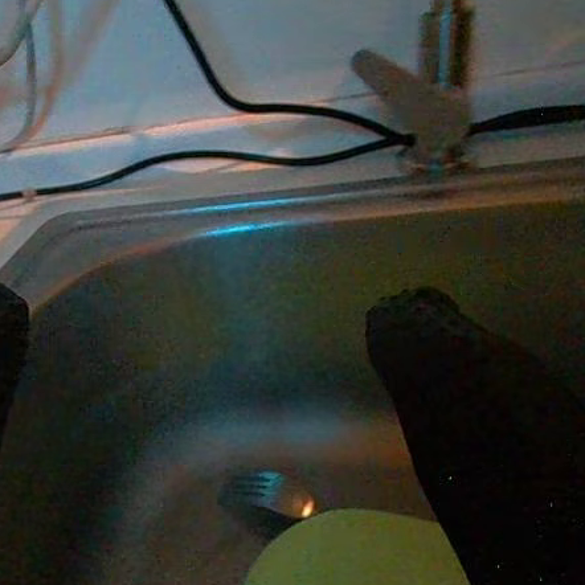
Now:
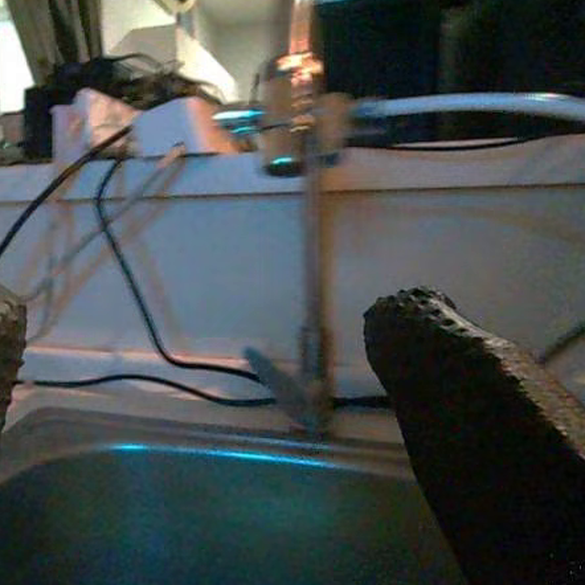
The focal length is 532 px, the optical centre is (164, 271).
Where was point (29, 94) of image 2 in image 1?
out of view
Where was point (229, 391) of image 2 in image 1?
[307, 146]
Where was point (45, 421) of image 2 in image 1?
[68, 229]
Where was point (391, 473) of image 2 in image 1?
[579, 194]
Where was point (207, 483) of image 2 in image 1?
[309, 262]
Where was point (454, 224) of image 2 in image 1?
out of view
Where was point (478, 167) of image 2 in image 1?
out of view
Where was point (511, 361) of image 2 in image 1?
on the gripper
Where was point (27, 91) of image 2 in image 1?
out of view
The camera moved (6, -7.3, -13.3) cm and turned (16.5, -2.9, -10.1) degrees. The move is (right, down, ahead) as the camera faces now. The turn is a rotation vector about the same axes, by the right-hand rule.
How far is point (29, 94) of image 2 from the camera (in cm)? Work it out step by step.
Same point in image 1: out of view, so can't triangulate
Depth by eye ≈ 58.6 cm
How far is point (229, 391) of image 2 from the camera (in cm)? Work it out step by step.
Same point in image 1: (307, 146)
Lens distortion: small
Without the rotation = (307, 146) rotated by (-16.5, 2.9, 10.1) degrees = (340, 329)
Shift in x = 340 - 229 = 111 px
Pixels from centre = 340 - 164 = 176 px
Depth = (focal length × move right - pixels from centre × move ahead) / shift = (532 × 6 - 176 × (-13.3)) / 111 = (3192 - (-2340.8)) / 111 = 5532.8 / 111 = 49.8 cm
